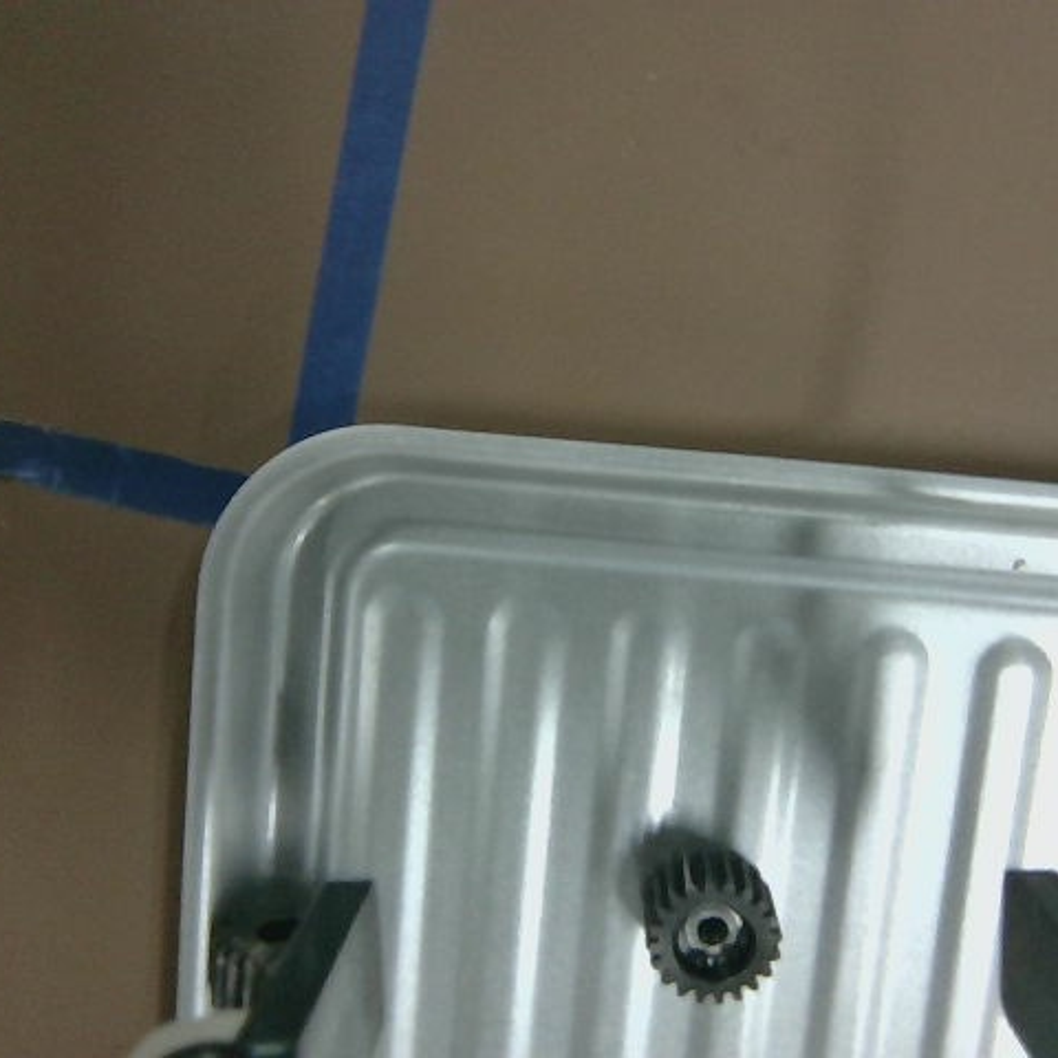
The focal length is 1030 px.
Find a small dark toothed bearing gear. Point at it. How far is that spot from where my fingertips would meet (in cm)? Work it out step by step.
Where the fingertips would meet: pixel (683, 898), depth ≈ 16.0 cm
Small dark toothed bearing gear: pixel (708, 913), depth ≈ 16.5 cm
Ahead = object depth − fingertip depth = 16.5 − 16.0 = 0.5 cm
Right of the fingertips ≈ 0.4 cm
Down from the fingertips ≈ 0.4 cm
Distance = √(ahead² + right² + down²) = √(0.5² + 0.4² + 0.4²) = 0.8 cm
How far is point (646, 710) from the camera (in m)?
0.171
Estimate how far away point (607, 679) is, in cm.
17.0
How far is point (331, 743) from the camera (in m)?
0.171
